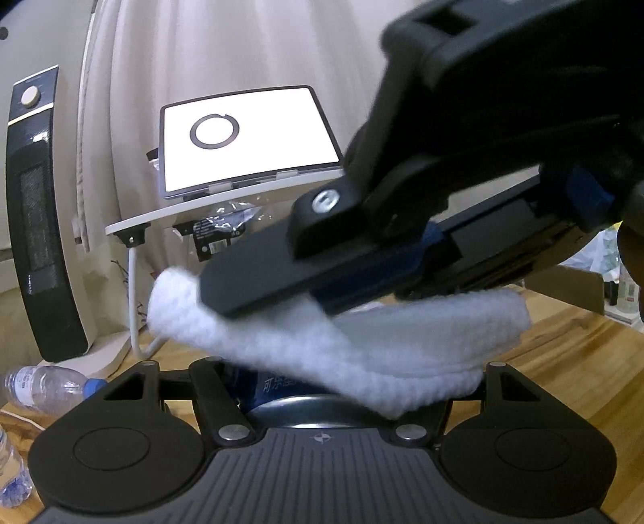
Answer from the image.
<question>Say the depth of the spot at x=330, y=107. Measure in centimeters. Roughly is fine.</question>
<answer>The spot at x=330, y=107 appears at a camera distance of 66 cm.</answer>
<question>How far is it from the spot at x=311, y=137 over to the spot at x=364, y=87, in centimeters? Roughly is fine.</question>
<answer>The direct distance between the spot at x=311, y=137 and the spot at x=364, y=87 works out to 41 cm.</answer>
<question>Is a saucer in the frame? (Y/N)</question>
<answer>N</answer>
<question>Find the dark packet and give the pixel.</question>
<answer>x=219, y=230</answer>
